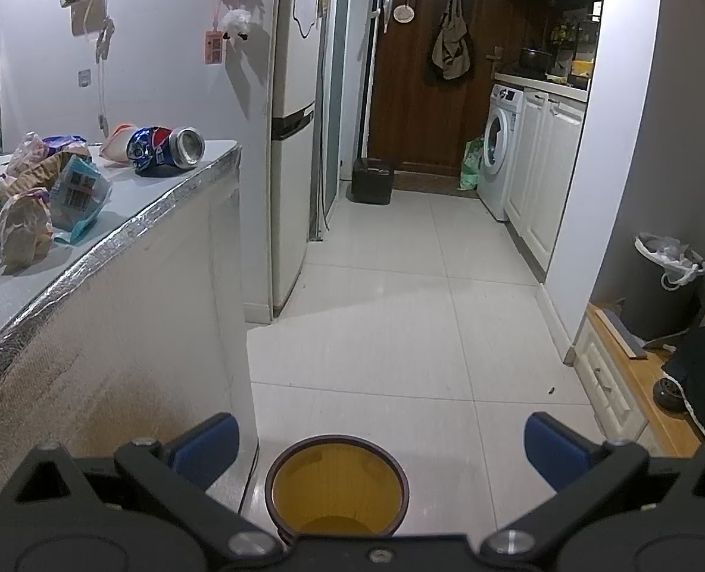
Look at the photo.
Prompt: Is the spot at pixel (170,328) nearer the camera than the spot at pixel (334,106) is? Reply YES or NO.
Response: YES

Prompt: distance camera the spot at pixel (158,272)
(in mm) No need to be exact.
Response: Approx. 478 mm

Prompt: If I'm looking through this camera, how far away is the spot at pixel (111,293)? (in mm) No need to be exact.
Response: Approx. 380 mm

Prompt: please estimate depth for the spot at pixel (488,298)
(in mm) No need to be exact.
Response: Approx. 1828 mm

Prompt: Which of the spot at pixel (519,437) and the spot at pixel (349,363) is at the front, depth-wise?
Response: The spot at pixel (519,437)

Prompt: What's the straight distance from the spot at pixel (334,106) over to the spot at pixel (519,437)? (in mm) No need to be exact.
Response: Approx. 1818 mm

